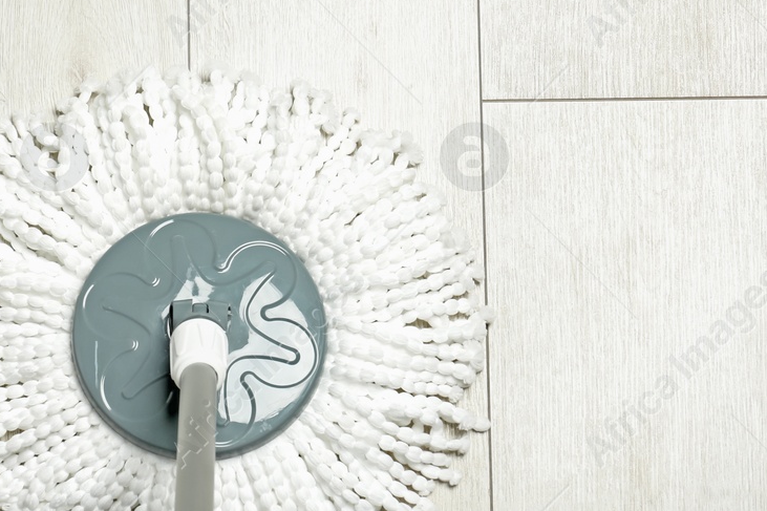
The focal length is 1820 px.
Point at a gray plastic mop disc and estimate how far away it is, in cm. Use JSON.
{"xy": [197, 277], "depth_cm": 113.8}
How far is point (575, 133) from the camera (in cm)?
119.2
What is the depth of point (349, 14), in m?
1.197
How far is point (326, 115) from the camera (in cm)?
116.8
